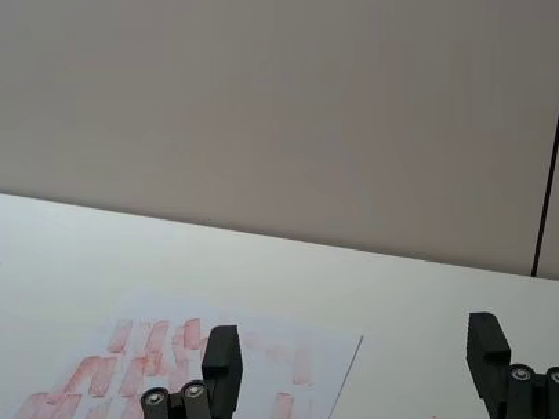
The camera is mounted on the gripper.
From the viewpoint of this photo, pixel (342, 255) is 53.4 cm away.
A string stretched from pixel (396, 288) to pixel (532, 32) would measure 24.4 cm.
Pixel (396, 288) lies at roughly 48.1 cm from the camera.
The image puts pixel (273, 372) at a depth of 40.4 cm.
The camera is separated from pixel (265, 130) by 54.0 cm.
